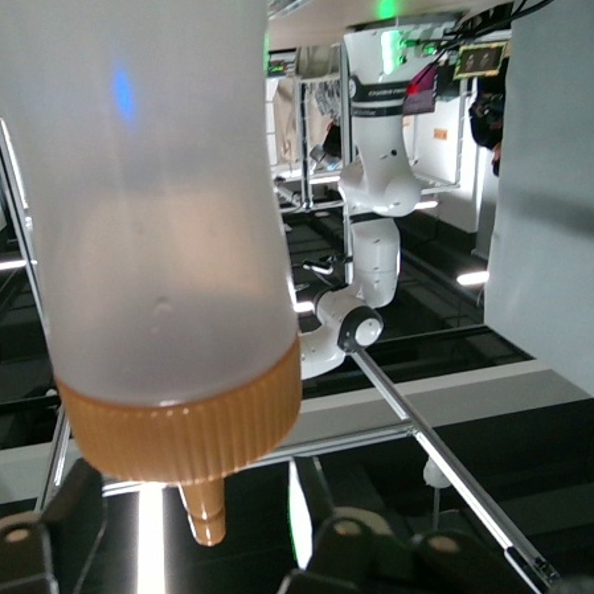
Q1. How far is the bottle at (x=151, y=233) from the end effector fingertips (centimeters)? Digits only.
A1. 10.0

